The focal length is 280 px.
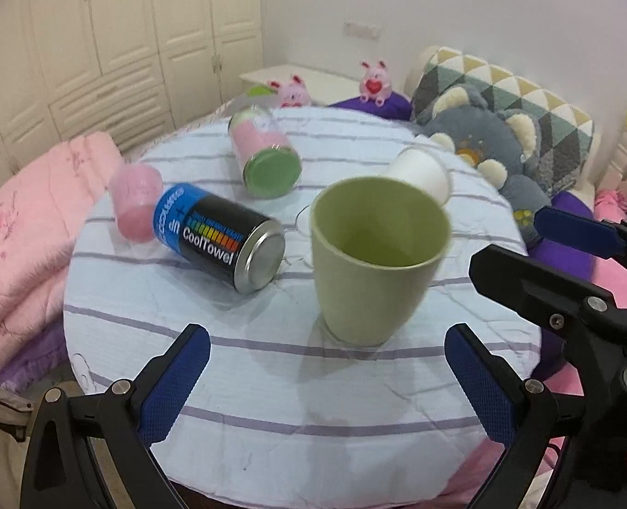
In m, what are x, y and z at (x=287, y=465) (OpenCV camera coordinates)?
(-0.018, 0.134, 0.143)

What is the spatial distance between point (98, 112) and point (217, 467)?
6.399 ft

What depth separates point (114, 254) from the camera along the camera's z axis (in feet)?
0.84

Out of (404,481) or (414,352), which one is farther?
(414,352)

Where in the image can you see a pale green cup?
[371,259]

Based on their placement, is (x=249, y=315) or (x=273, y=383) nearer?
(x=273, y=383)

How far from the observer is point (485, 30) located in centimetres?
67.5

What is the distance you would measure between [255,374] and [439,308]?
0.506 ft

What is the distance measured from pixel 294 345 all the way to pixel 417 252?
109mm

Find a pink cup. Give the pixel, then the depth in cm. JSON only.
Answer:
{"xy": [134, 201], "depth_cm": 23.9}

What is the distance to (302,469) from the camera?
0.465 ft

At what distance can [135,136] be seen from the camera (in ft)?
4.93

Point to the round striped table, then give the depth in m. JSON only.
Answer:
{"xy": [286, 384], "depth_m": 0.182}

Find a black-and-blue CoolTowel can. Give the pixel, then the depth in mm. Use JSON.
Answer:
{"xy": [221, 236], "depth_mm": 198}

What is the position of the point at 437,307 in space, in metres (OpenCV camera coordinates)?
(0.103, 0.045, 0.218)

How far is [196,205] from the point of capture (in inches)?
8.47

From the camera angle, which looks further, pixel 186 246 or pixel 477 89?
pixel 477 89

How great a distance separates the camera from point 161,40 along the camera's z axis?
47.48 inches

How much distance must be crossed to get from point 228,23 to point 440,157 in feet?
6.31

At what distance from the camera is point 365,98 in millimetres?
850

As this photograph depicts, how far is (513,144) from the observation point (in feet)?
2.06
